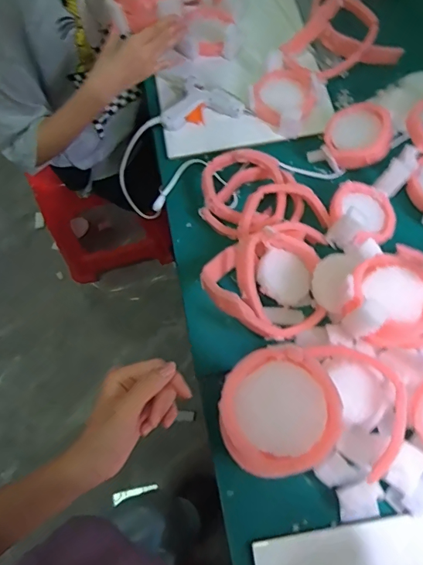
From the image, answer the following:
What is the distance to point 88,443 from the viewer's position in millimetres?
354

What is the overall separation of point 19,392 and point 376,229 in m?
1.178

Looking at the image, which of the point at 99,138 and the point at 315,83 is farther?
the point at 99,138

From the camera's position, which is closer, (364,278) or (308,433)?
(308,433)

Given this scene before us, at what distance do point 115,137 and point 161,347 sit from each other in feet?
2.556

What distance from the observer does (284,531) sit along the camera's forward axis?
0.564 m

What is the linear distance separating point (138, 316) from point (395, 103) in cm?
105.1

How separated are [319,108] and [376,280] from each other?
1.201 feet

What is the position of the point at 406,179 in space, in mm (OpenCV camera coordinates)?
(293, -155, 652)

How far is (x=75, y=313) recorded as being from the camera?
149.7 centimetres

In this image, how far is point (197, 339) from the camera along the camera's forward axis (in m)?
0.658

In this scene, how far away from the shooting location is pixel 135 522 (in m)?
0.619

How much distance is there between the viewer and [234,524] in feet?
1.875

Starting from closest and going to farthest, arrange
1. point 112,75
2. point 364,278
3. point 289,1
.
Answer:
1. point 364,278
2. point 112,75
3. point 289,1

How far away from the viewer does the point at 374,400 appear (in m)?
0.550

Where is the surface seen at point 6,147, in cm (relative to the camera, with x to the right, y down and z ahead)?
(-34.4, -22.7, 73.9)

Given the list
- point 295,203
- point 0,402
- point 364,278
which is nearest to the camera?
point 364,278

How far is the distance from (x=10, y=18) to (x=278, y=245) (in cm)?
50.7

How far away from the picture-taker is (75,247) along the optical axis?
140.5 cm

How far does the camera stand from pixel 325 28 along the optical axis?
0.760 m

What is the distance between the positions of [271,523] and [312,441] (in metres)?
0.247

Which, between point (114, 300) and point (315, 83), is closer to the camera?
point (315, 83)

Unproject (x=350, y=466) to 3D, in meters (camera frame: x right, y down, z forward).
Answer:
(0.175, 0.229, 0.572)
